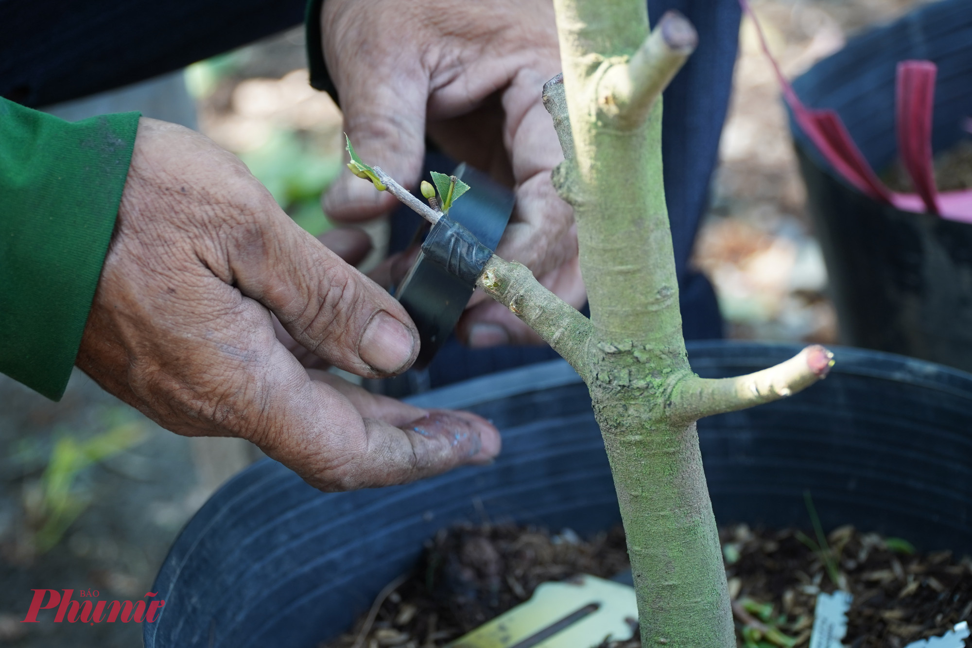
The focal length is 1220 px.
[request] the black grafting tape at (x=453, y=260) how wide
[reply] 2.1 centimetres.
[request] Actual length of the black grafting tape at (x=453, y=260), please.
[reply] 6.7 centimetres.
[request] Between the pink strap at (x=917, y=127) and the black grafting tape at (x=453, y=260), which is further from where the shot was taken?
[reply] The pink strap.
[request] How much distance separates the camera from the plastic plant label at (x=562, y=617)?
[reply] 46.5 centimetres.
